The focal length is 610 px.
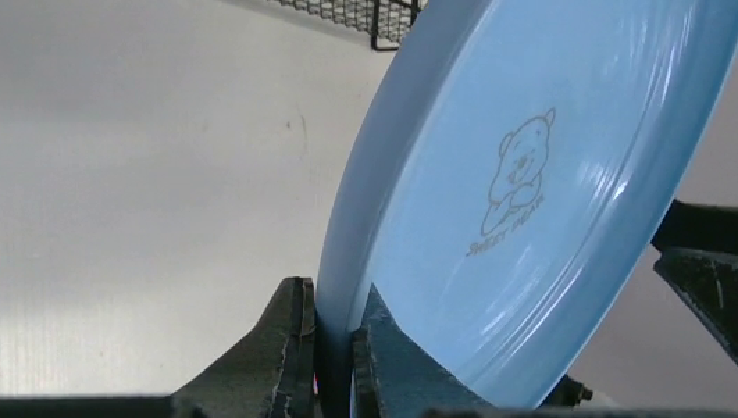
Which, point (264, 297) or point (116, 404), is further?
point (264, 297)

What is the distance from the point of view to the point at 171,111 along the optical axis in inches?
15.67

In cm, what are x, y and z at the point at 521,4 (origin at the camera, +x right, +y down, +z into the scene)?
(3.5, -4.7, 14.0)

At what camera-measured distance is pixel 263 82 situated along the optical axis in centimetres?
45.4

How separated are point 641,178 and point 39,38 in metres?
0.319

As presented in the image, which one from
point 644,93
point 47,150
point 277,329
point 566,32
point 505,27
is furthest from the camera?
point 47,150

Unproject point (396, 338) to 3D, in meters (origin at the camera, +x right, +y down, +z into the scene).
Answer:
(0.004, 0.022, 0.100)

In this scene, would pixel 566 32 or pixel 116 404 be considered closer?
pixel 116 404

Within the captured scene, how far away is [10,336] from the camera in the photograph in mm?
333

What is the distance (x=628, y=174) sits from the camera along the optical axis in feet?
0.737

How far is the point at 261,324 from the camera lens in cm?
10.5

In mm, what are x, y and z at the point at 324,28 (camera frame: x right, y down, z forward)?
(-38, -149, 497)

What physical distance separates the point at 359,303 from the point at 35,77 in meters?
0.309

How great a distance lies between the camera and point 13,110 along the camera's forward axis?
1.065ft

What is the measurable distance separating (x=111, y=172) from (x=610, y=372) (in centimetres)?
82.2

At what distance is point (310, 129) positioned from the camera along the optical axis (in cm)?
49.5

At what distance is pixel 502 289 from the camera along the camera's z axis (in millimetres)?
204

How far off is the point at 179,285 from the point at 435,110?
1.165 feet

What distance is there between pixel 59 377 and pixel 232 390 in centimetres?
33.8

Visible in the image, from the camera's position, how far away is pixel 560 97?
17.8 cm

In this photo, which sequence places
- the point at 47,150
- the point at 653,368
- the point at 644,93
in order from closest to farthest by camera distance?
the point at 644,93, the point at 47,150, the point at 653,368

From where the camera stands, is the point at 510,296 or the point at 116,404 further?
the point at 510,296

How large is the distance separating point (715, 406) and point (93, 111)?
87.1 centimetres
